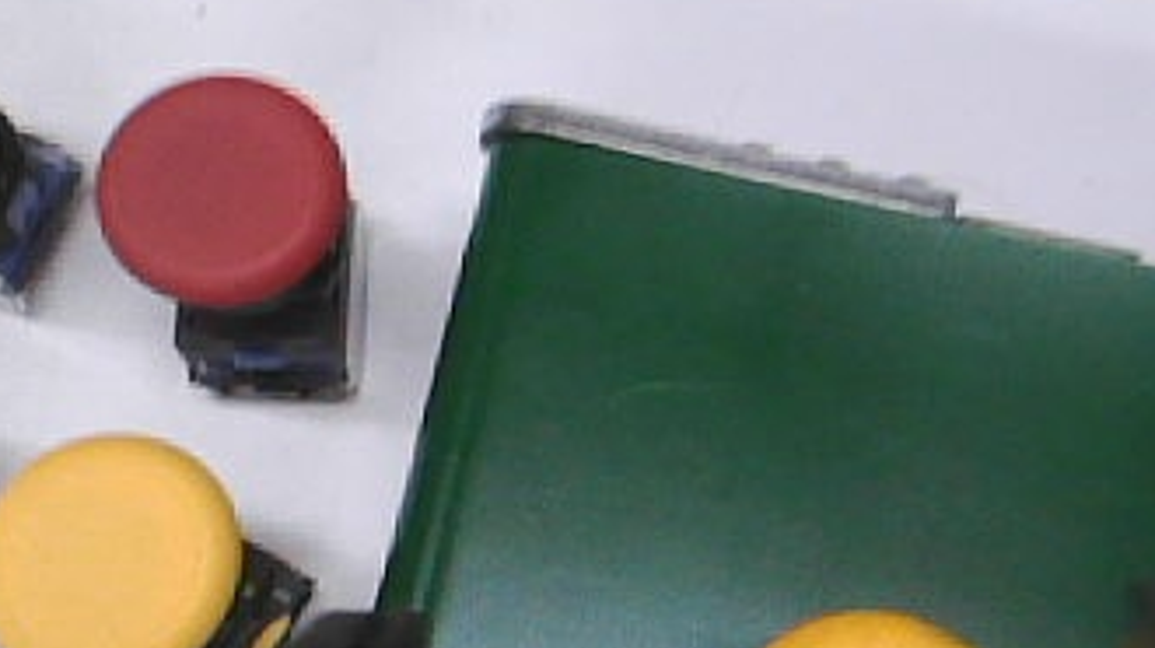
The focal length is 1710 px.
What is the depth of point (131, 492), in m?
0.256
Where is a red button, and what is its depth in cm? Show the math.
Location: (218, 176)
Opposite edges: (99, 192), (348, 192)
Apparent size = 348 − 99 = 249 px
Actual size ≈ 3.8 cm
Depth = focal length × actual size ÷ apparent size = 1710 × 3.8 ÷ 249 = 26.1 cm
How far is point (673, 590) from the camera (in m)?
0.267
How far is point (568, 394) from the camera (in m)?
0.273
